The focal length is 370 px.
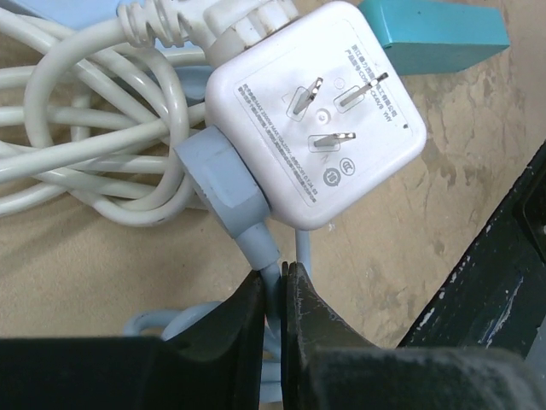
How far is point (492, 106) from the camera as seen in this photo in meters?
0.348

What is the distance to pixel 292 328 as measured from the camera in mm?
88

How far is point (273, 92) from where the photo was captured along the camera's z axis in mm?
103

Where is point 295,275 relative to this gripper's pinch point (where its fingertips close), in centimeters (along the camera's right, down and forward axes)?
(0.5, -0.2, -2.4)

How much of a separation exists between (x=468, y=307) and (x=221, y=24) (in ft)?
0.915

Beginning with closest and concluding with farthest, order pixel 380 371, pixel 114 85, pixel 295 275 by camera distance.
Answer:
pixel 380 371, pixel 295 275, pixel 114 85

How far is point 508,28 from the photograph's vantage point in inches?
15.33

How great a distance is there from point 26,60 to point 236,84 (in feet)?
0.393

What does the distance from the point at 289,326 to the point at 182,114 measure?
0.089m

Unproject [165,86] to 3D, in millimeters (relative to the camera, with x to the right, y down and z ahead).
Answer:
(-39, -43, 137)

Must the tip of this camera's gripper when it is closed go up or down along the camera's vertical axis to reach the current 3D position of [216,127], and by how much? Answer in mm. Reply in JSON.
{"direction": "up", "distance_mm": 48}

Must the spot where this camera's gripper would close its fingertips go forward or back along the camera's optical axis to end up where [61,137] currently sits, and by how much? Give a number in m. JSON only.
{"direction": "forward", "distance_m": 0.020}

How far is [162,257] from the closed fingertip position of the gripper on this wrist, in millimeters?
63

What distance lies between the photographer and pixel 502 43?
0.273 metres

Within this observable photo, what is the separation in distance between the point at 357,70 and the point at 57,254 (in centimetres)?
14.0

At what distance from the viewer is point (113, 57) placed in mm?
141

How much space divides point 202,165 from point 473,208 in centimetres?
28.1

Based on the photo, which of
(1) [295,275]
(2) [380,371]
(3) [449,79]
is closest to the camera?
(2) [380,371]

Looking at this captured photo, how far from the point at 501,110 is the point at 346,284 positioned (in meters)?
0.269

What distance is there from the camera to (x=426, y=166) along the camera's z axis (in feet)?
0.931

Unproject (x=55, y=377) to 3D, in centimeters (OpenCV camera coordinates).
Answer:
(-1.9, 1.5, 3.3)

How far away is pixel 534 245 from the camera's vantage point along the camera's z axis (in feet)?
1.107

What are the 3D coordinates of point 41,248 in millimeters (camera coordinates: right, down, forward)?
(-95, 18, 156)

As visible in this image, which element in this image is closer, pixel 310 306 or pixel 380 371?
pixel 380 371

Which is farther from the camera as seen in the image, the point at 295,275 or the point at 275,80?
the point at 295,275

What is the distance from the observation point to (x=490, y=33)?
0.264 m
